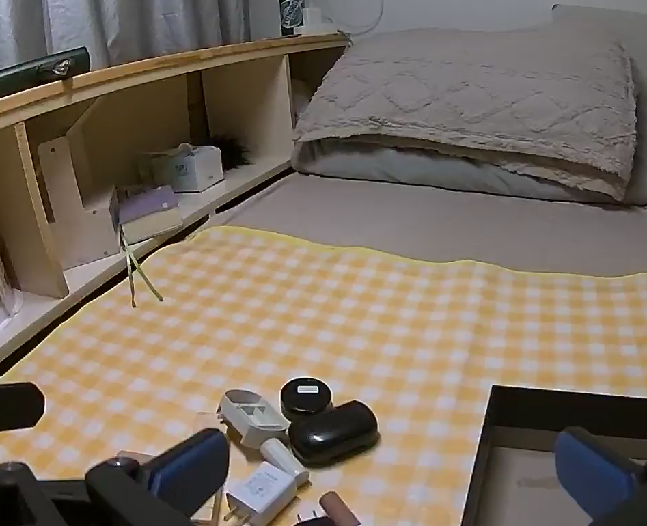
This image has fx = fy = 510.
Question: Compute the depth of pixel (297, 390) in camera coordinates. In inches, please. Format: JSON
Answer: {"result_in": 19.1}

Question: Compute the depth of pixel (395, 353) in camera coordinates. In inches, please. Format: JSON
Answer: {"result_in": 22.0}

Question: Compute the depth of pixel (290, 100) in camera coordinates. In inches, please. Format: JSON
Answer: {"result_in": 45.6}

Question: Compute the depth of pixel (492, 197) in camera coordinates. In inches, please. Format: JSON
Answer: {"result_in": 39.4}

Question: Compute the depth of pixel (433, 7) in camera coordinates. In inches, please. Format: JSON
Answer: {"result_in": 48.7}

